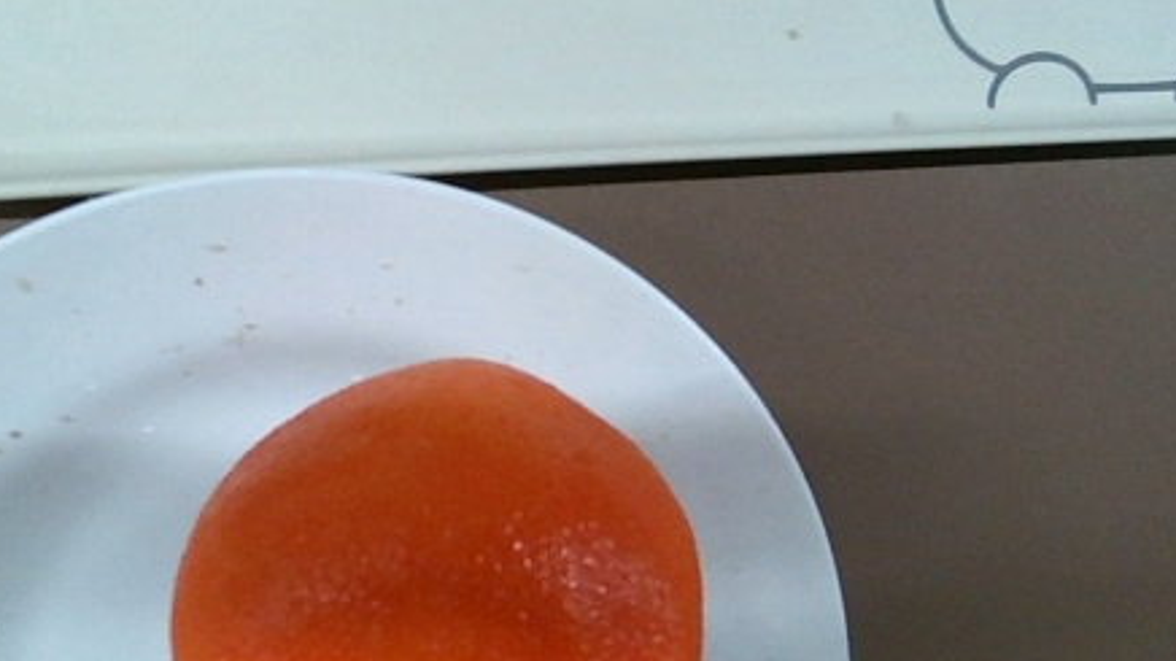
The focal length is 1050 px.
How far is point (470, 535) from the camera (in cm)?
12.1
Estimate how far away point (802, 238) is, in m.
0.26
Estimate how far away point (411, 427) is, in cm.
13.0
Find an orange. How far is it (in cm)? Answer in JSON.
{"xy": [438, 589], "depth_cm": 11.8}
